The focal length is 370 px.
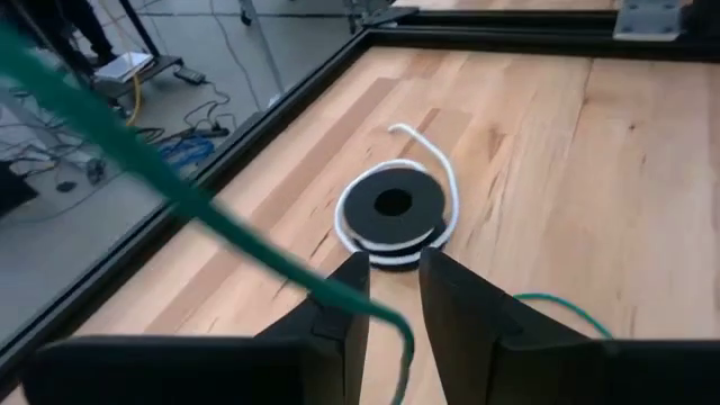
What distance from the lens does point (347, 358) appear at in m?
0.064

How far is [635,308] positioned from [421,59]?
0.350 meters

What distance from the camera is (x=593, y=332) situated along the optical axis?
0.194 meters

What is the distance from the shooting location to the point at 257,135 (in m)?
0.365

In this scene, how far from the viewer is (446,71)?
41.4 cm

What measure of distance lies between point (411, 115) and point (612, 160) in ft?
0.585

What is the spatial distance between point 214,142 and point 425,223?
181.8cm

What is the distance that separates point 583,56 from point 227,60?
2657 mm

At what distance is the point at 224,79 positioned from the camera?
2.363m

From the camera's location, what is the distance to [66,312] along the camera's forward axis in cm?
25.5

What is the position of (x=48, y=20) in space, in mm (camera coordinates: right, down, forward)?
(-1820, -1074, 2093)

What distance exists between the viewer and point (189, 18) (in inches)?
135.57

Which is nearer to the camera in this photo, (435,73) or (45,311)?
(45,311)

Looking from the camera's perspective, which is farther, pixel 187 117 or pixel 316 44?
pixel 316 44

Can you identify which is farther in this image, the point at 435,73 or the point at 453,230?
the point at 435,73

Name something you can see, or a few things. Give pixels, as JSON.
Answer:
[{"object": "black cord", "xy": [419, 221]}]

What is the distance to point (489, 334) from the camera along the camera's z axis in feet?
0.202

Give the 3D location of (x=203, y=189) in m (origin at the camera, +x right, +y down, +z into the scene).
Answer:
(-0.143, -0.015, 0.326)
